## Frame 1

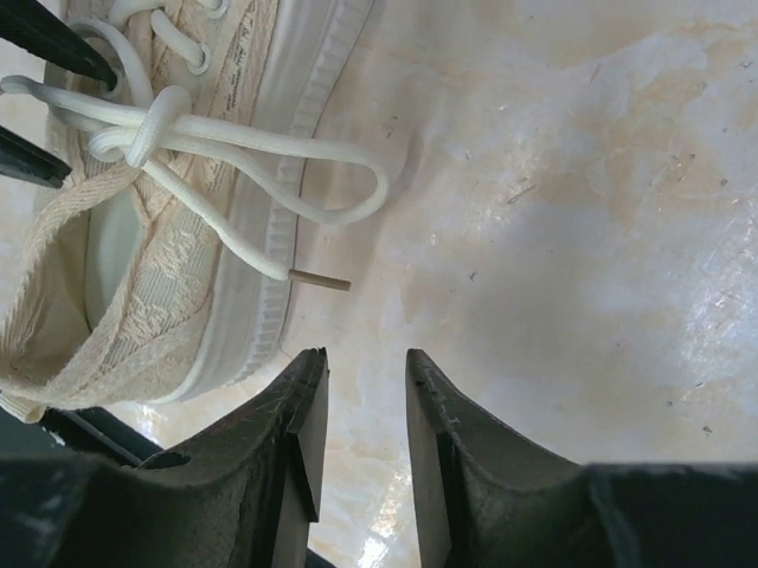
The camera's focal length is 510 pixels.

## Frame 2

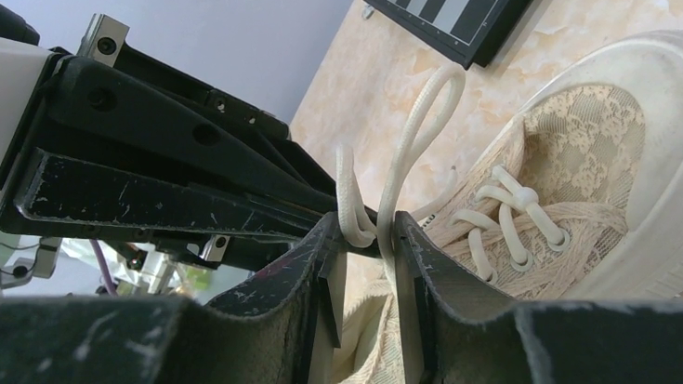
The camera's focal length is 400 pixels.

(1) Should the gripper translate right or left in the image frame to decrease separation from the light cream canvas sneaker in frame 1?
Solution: Left.
